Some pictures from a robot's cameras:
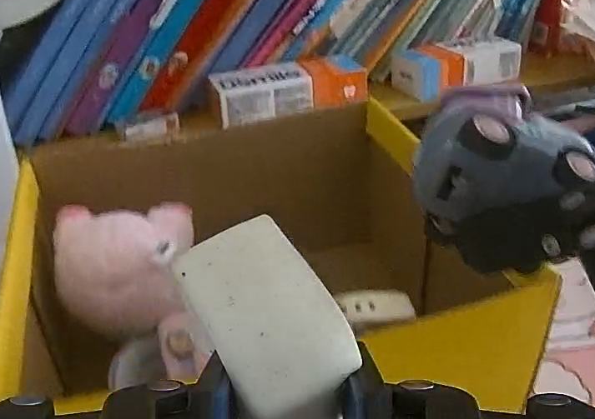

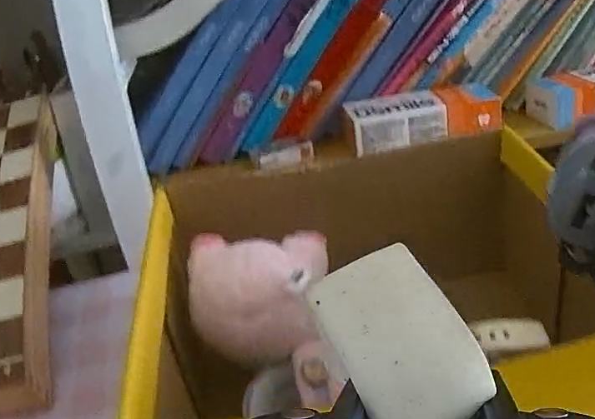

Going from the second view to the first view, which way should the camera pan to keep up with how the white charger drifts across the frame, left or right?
left
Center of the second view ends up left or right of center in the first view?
left
